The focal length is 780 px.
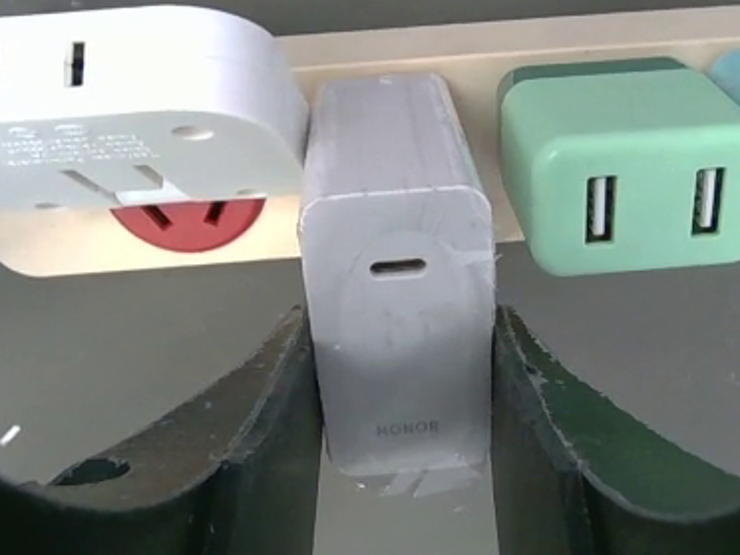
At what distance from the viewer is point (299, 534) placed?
11.3 centimetres

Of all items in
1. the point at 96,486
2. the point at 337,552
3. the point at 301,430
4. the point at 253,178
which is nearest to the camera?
the point at 96,486

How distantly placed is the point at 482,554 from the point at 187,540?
0.20m

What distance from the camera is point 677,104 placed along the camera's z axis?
5.16 inches

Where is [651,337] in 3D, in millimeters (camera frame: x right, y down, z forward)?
(80, 17, 217)

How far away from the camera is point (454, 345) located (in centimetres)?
12.3

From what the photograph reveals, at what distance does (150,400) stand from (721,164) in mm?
168

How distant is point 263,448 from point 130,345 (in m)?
0.15

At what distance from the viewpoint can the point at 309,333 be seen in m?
0.13

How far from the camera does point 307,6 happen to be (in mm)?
191

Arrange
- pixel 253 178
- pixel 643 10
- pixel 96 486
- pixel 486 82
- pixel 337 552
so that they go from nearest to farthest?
pixel 96 486
pixel 253 178
pixel 486 82
pixel 643 10
pixel 337 552

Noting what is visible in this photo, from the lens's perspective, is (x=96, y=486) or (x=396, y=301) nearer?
(x=96, y=486)

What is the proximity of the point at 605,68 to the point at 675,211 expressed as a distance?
44mm

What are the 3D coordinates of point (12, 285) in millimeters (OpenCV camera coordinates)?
(-96, 2, 218)

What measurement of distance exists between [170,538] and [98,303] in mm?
173

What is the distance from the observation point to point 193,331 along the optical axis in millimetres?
221

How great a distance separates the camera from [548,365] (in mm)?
109

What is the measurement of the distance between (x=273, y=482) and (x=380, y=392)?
38 mm

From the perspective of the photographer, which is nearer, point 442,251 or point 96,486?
point 96,486

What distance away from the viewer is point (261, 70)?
122 millimetres

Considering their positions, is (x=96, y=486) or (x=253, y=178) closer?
(x=96, y=486)

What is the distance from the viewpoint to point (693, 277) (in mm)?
211

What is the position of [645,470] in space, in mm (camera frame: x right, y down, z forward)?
(26, 18, 73)
